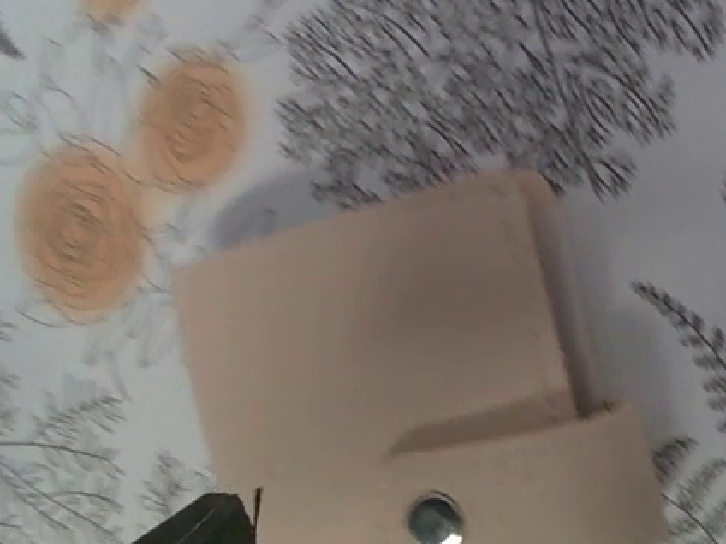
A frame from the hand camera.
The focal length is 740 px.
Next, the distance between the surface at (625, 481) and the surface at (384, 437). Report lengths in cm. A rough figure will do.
4 centimetres

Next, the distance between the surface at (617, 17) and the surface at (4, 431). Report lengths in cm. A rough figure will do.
18 centimetres

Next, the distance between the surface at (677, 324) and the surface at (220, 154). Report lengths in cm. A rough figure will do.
10 centimetres

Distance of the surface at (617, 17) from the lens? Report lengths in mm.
118 millimetres

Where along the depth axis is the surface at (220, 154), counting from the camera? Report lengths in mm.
162 millimetres

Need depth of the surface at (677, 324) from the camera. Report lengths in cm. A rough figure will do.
12 centimetres

